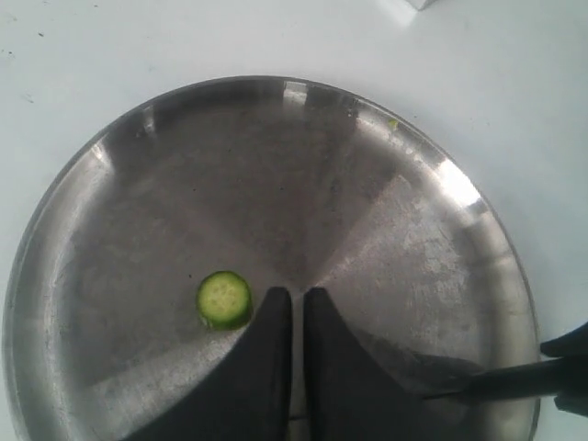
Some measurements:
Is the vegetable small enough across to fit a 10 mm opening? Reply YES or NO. NO
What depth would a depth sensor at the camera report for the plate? 235 mm
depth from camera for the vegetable 215 mm
